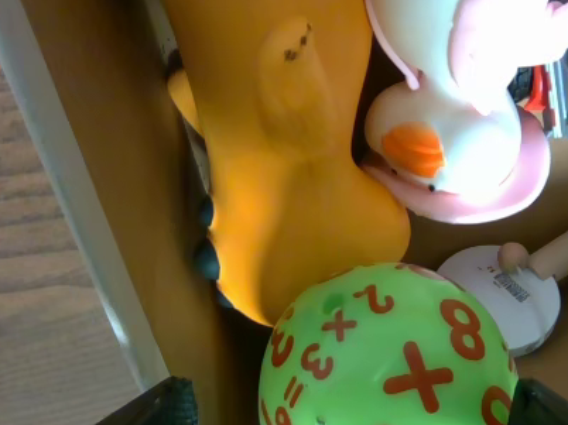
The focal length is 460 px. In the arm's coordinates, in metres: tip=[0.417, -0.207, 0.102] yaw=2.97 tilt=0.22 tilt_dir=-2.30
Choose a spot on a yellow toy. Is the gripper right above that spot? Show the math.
Yellow toy: pixel (310, 220)
Going straight down, the gripper lands at: (339, 403)
Offset right in the picture ≈ -0.003 m
Offset up in the picture ≈ 0.028 m
Picture right, in the arm's axes = (cos(yaw), sin(yaw)) = (cos(2.97), sin(2.97)) = (-0.985, 0.171)
Picture up, in the arm's axes = (-sin(yaw), cos(yaw)) = (-0.171, -0.985)
Move = offset right × picture right + offset up × picture up = -0.003 × (-0.985, 0.171) + 0.028 × (-0.171, -0.985) = (-0.002, -0.028) m
Goal = tip + move = (0.417, -0.207) + (-0.002, -0.028) = (0.415, -0.235) m
Length of the move = √((-0.002)² + (-0.028)²) = 0.028 m
Lined up (within 0.02 m)? 0.028 ≥ 0.02, so no
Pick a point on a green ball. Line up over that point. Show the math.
Green ball: pixel (389, 379)
Going straight down, the gripper lands at: (339, 403)
Offset right in the picture ≈ 0.010 m
Offset up in the picture ≈ 0.007 m
Picture right, in the arm's axes = (cos(yaw), sin(yaw)) = (cos(2.97), sin(2.97)) = (-0.985, 0.171)
Picture up, in the arm's axes = (-sin(yaw), cos(yaw)) = (-0.171, -0.985)
Move = offset right × picture right + offset up × picture up = 0.010 × (-0.985, 0.171) + 0.007 × (-0.171, -0.985) = (-0.011, -0.005) m
Goal = tip + move = (0.417, -0.207) + (-0.011, -0.005) = (0.406, -0.212) m
Length of the move = √((-0.011)² + (-0.005)²) = 0.012 m
Lined up to begin with (within 0.02 m)? 0.012 < 0.02, so yes
